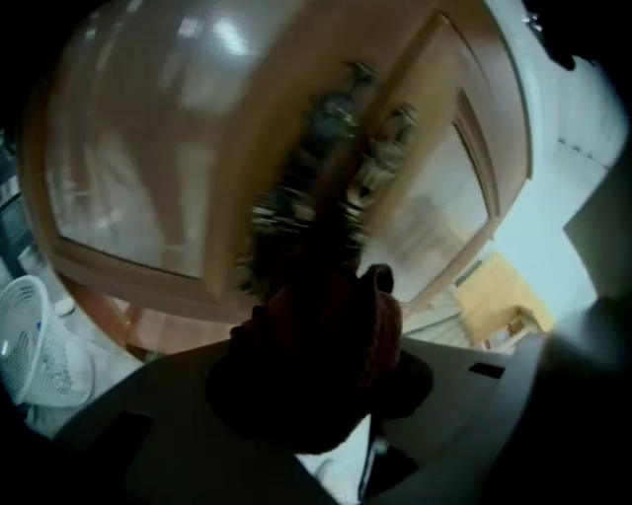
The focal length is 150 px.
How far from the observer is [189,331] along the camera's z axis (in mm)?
255

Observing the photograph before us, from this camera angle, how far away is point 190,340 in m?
0.24

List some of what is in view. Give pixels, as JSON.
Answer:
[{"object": "wooden cabinet doors", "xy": [149, 177]}, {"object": "blurred metal handles", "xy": [339, 110]}, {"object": "dark red cloth", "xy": [332, 341]}]
